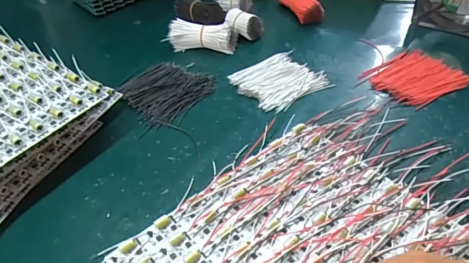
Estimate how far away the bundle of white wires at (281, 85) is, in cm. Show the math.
Endpoints: (227, 76), (334, 85)
Actual span ~ 13.5 cm
Span in pixels = sqrt((334 - 227)**2 + (85 - 76)**2) = 107 px
Focal length ~ 380 px
Distance from the camera = focal length * actual span / span in pixels = 380 * 13.5 / 107 = 47.9 cm
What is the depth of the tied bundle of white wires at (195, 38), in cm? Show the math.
Endpoints: (161, 40), (235, 49)
Actual span ~ 10.4 cm
Span in pixels = sqrt((235 - 161)**2 + (49 - 40)**2) = 75 px
Distance from the camera = focal length * actual span / span in pixels = 380 * 10.4 / 75 = 52.7 cm
